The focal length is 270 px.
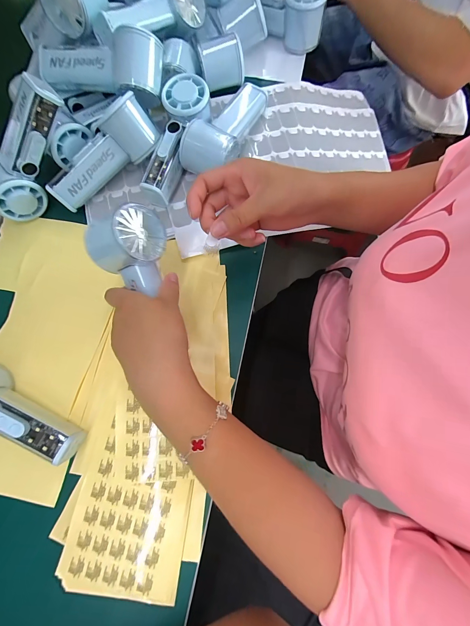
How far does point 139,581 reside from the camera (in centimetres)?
25.5

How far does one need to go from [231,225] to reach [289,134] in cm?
23.6

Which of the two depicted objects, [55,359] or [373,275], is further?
[55,359]

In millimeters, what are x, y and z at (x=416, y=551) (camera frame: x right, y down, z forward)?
(123, 162, 184)

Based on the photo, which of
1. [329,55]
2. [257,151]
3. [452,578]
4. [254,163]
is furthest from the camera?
[329,55]

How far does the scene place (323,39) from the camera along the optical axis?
0.65 meters

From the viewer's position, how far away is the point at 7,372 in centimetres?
30.6

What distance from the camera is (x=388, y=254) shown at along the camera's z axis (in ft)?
0.71

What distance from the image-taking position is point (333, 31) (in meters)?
0.64

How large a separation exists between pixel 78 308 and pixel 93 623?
1.149ft

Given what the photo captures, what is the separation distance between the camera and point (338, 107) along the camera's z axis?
425mm

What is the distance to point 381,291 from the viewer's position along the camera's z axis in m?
0.21

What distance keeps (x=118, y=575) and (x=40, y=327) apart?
0.917ft

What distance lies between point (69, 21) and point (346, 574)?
62.7cm

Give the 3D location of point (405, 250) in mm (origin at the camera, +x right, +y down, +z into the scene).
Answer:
(129, -48, 205)

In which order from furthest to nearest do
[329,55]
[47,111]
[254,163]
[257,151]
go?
1. [329,55]
2. [257,151]
3. [47,111]
4. [254,163]

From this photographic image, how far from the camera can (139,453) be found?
0.28 meters

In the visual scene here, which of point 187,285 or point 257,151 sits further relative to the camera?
point 257,151

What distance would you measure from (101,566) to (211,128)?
475 millimetres

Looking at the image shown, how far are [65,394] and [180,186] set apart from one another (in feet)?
0.98

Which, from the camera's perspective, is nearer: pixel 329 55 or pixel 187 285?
pixel 187 285

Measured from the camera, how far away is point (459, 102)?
21.59 inches

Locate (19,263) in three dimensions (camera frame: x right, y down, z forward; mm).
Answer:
(-272, -62, 343)
